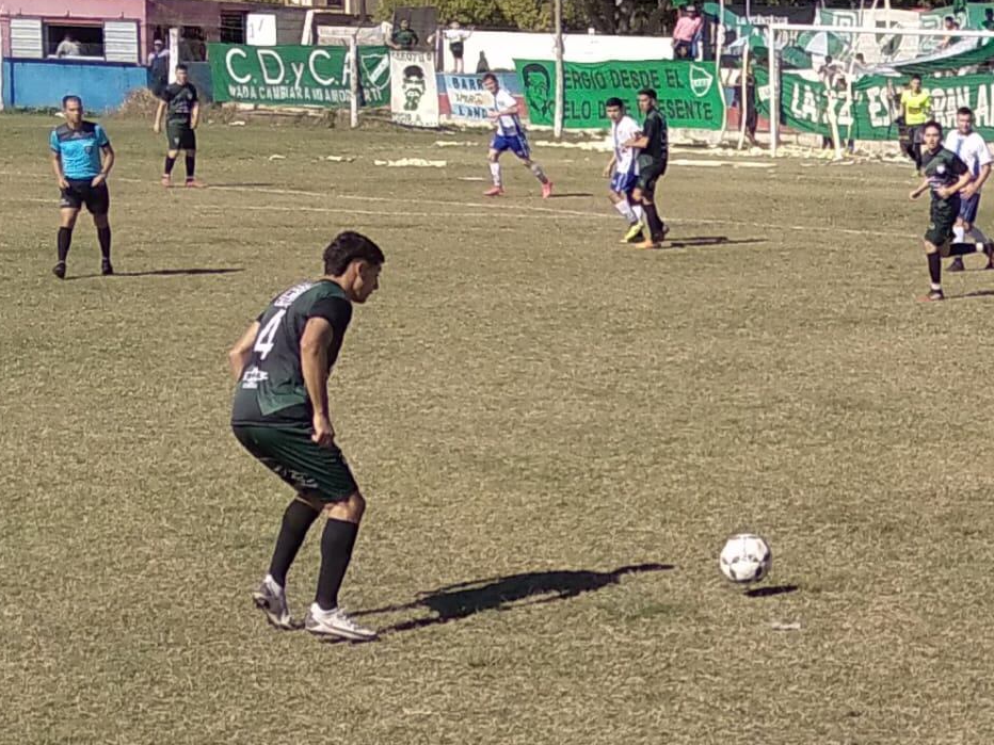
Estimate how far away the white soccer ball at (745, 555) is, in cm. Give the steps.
Edge pixels: (718, 558), (772, 558)
Physical span ≈ 25.8 cm
Apparent span = 772 - 718 = 54 px
Focal length ≈ 2000 px
Distance from the camera = focal length · physical span / apparent span = 2000 · 25.8 / 54 = 955.6 cm
